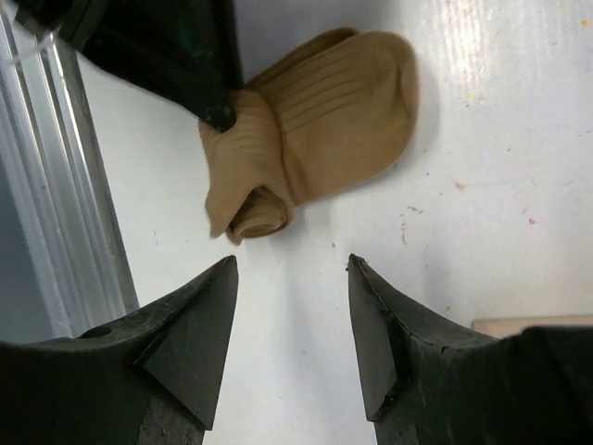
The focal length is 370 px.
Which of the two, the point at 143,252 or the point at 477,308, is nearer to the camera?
the point at 477,308

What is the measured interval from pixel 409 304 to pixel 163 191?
219mm

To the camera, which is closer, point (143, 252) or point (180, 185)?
point (180, 185)

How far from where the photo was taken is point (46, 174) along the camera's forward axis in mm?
296

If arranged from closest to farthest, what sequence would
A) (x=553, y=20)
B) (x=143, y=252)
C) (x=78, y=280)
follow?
(x=553, y=20) → (x=143, y=252) → (x=78, y=280)

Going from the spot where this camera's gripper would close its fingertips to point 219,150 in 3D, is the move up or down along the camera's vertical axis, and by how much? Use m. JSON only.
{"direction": "up", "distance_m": 0.057}

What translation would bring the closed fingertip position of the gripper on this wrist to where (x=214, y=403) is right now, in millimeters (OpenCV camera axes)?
(-23, 40, -33)

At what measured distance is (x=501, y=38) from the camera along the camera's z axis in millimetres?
184

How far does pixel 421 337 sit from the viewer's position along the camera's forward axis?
71 mm

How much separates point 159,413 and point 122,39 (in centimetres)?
15.7

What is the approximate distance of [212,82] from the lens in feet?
0.586

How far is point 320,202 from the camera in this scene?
231 millimetres

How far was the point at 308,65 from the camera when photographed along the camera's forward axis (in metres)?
0.207

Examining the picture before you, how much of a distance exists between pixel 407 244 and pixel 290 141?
94 mm

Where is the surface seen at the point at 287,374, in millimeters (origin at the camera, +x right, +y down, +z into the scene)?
(-12, 111, 263)

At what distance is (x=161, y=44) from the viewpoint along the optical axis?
0.165 meters

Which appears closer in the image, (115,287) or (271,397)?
(271,397)

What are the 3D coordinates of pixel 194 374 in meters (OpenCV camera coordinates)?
(-0.029, 0.040, 0.096)

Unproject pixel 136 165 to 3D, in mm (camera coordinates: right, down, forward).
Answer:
(-125, -41, 270)

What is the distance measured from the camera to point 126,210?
0.281 metres

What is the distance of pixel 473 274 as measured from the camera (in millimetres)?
210

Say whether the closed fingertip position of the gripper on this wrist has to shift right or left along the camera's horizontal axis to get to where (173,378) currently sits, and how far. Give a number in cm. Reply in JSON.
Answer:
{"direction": "left", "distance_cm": 2.4}

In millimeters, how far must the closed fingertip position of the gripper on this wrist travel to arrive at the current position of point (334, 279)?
94

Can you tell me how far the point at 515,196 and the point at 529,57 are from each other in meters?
0.070

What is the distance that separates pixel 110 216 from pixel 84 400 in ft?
0.868

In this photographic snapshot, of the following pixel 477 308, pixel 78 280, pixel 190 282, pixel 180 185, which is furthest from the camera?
pixel 78 280

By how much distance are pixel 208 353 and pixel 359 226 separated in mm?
137
